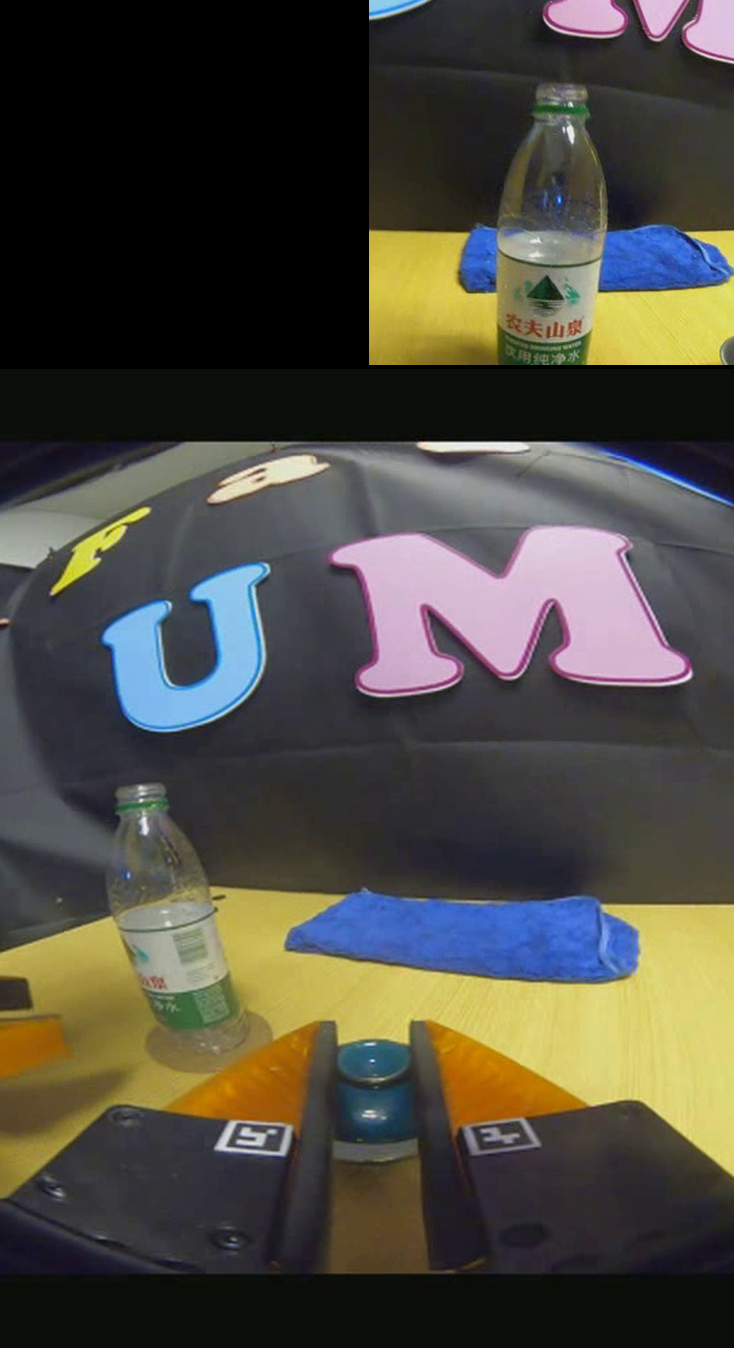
Need to know the nearer one: the spot at pixel column 384, row 71 or the spot at pixel column 392, row 364. Tell me briefly.
=> Should be the spot at pixel column 392, row 364.
Based on this photo, what's the distance between the spot at pixel column 392, row 364 and the spot at pixel column 384, row 71, in centimetres? Tell me briefly.
=> About 38.3cm, straight-line.
Roughly how much farther back than the spot at pixel column 577, row 221 is the spot at pixel column 627, row 227, in centimetres? Tell me briefly.
=> That's about 39.8cm.
